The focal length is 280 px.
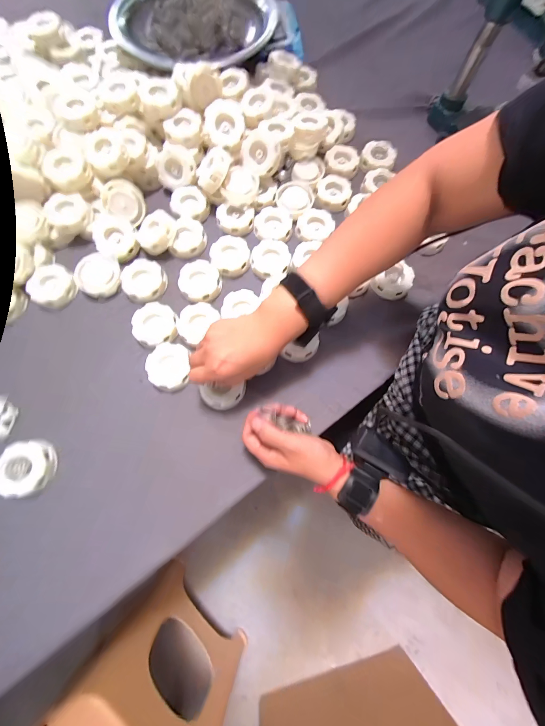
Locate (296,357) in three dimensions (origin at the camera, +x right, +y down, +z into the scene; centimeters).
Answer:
(3.5, -0.8, 39.8)

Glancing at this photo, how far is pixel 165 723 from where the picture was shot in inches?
19.79

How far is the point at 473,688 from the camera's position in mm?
842

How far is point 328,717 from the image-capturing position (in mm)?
662

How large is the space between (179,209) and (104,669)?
0.84 m

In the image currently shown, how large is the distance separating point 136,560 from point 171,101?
0.72 metres

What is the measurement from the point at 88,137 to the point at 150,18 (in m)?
0.35

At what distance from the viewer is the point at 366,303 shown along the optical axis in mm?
438

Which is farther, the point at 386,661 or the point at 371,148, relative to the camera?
the point at 386,661

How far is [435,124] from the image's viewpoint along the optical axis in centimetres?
54.0

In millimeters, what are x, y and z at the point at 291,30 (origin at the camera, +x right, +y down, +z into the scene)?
(39, -688, 579)

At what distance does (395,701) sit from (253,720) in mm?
398

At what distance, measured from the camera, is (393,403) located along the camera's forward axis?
0.38m

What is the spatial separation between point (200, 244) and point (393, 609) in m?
1.24

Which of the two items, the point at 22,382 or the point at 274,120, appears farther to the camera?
the point at 274,120

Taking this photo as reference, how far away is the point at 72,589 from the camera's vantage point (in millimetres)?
355

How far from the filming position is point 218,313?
1.378 ft

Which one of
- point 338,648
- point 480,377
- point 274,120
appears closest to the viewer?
point 480,377

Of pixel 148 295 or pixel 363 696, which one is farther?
pixel 363 696

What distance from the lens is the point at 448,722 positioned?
64.4 centimetres

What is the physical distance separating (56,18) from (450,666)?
1.89 metres

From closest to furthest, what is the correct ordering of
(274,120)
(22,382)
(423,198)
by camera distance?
(423,198)
(22,382)
(274,120)

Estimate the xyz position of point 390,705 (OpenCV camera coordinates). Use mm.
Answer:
(287, 831, 679)
